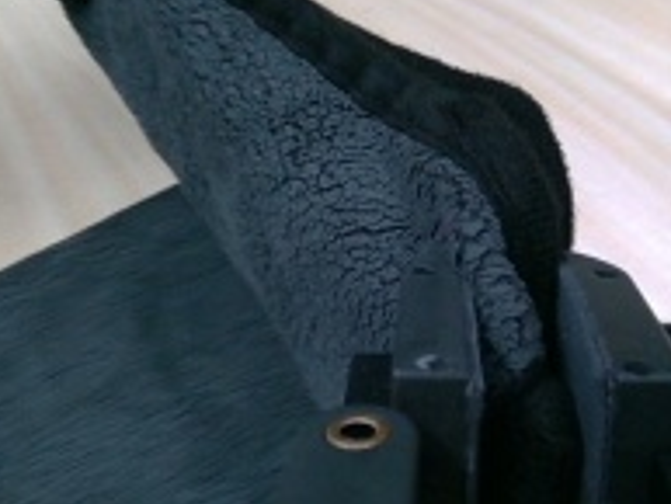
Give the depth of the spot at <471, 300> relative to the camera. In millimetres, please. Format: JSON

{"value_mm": 90}

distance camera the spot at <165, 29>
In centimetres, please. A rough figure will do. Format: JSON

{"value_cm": 15}

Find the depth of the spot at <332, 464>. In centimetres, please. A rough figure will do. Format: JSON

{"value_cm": 6}

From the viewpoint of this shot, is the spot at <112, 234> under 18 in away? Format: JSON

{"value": true}

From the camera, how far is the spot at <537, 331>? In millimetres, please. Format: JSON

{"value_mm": 89}

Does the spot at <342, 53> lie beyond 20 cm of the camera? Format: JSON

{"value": false}

